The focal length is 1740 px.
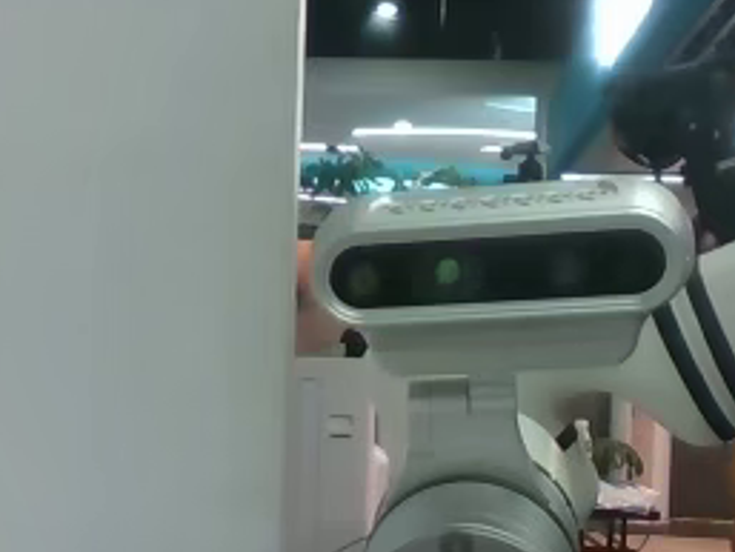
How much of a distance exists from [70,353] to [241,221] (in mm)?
100

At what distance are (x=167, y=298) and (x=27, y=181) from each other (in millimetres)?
84

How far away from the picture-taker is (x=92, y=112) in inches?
30.86

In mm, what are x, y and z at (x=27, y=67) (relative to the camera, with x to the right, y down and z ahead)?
(-154, -95, 786)

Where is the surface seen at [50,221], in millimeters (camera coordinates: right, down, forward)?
(-145, -25, 788)

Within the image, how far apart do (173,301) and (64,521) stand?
11.5 cm

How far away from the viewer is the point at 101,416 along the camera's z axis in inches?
31.08

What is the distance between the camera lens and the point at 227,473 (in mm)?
784

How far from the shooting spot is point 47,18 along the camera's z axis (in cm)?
78.4

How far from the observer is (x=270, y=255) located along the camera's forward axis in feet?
2.556

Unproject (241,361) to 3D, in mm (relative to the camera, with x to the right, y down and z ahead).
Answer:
(-57, 39, 782)

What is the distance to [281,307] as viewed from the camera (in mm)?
779

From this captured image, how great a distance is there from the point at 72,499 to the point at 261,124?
193 millimetres

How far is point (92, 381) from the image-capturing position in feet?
2.589

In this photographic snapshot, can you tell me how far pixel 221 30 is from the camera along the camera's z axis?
0.777 metres

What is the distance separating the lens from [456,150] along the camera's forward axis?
5.888m
